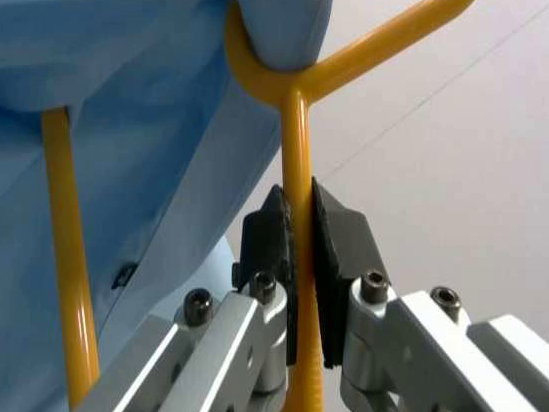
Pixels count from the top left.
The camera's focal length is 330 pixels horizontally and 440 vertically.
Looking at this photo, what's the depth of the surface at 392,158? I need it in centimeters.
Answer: 62.3 centimeters
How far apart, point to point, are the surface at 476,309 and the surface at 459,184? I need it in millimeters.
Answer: 175 millimeters
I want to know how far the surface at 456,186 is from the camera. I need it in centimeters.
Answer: 62.1 centimeters
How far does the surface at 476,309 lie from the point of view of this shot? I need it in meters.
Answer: 0.591 meters
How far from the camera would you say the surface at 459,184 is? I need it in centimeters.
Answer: 62.0 centimeters
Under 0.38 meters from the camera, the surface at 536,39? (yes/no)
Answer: No
